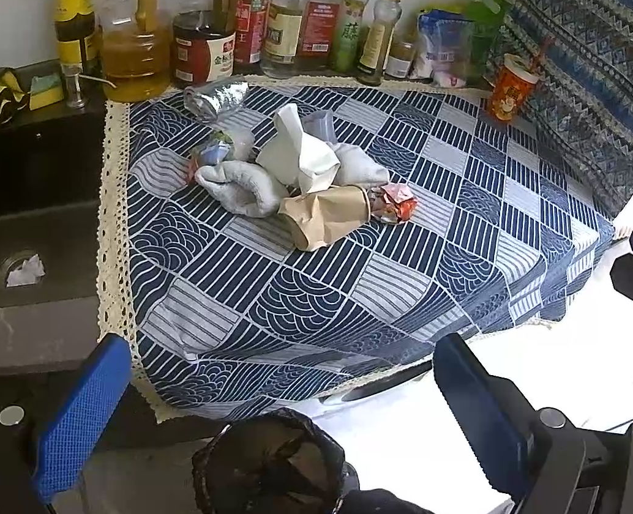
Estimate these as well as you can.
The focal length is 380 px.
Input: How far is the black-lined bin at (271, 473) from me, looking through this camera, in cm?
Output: 63.4 cm
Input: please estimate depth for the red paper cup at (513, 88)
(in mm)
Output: 636 mm
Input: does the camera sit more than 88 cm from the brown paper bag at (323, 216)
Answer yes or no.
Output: No
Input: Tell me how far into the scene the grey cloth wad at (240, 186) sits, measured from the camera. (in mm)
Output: 388 mm
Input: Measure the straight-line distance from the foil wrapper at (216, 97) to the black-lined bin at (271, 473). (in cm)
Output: 65.3 cm
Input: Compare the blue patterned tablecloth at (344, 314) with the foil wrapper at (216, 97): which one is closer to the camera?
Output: The blue patterned tablecloth
